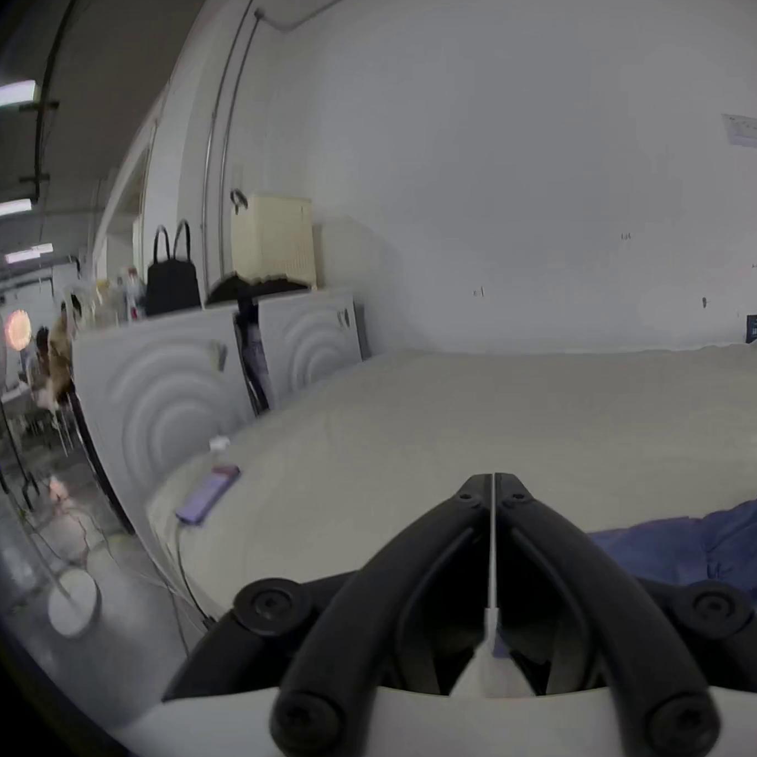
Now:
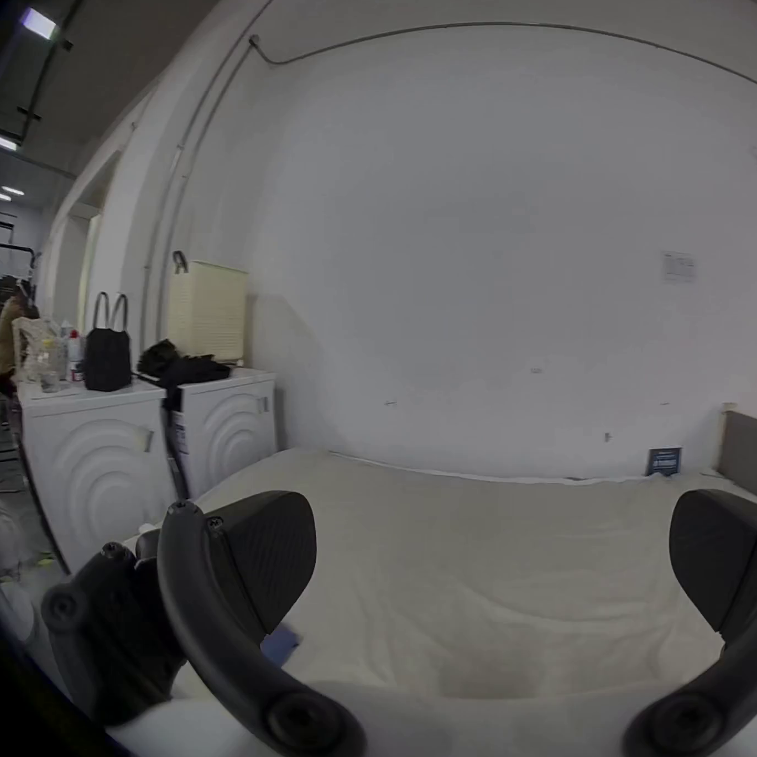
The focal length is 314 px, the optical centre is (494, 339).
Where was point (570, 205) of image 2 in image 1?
[628, 77]
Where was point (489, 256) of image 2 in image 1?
[558, 131]
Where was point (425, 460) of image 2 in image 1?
[522, 345]
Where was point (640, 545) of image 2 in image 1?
out of view
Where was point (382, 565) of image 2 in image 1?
[506, 424]
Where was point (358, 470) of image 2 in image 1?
[454, 359]
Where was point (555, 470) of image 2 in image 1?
[658, 340]
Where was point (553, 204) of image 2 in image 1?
[610, 77]
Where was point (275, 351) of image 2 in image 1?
[349, 268]
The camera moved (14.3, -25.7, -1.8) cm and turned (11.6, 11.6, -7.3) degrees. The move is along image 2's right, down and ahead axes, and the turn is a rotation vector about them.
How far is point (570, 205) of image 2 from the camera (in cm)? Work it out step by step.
In image 1: (628, 77)
Lens distortion: too large to triangulate
Depth by eye ≈ 136.1 cm
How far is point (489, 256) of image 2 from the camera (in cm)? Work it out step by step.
In image 1: (558, 131)
Lens distortion: too large to triangulate
Depth by eye ≈ 137.4 cm
